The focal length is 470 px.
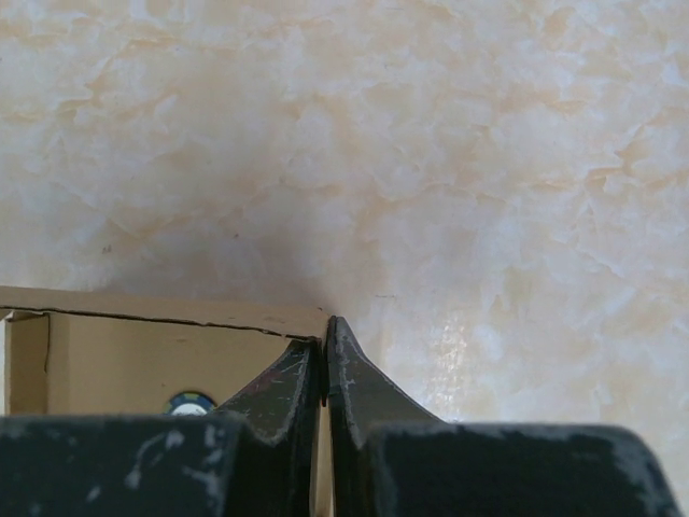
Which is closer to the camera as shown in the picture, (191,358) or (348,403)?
(348,403)

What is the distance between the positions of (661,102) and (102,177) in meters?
0.368

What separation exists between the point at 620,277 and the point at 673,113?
11.1 cm

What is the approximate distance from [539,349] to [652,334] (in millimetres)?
74

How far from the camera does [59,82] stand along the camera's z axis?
30.5cm

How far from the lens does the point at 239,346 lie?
293 mm

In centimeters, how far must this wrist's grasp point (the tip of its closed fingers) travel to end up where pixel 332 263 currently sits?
15.6

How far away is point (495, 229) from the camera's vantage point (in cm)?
30.2

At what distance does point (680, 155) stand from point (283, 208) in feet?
0.852

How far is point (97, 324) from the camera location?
303mm

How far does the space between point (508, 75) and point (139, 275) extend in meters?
0.274

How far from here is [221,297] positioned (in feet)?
0.999

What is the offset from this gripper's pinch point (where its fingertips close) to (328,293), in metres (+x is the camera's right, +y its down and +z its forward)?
(-0.004, 0.001, 0.155)

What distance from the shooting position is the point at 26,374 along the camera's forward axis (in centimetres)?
29.2

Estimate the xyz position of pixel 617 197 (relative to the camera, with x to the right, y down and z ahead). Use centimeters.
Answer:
(17.7, -3.9, 30.2)

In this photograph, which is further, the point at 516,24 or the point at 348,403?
the point at 516,24

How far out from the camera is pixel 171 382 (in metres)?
0.296

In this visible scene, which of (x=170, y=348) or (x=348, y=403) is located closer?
(x=348, y=403)

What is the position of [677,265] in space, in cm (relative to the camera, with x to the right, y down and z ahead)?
(21.6, 0.5, 30.1)

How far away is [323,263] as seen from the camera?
0.996ft

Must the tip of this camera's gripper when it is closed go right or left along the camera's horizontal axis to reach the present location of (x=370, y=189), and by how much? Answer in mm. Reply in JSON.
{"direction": "right", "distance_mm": 23}

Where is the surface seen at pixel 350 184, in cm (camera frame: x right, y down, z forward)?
(0.4, -4.8, 30.3)

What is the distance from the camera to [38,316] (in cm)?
29.8

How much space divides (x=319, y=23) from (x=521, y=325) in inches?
9.33

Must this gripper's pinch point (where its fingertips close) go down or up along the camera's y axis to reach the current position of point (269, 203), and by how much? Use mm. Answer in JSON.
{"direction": "up", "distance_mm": 58}
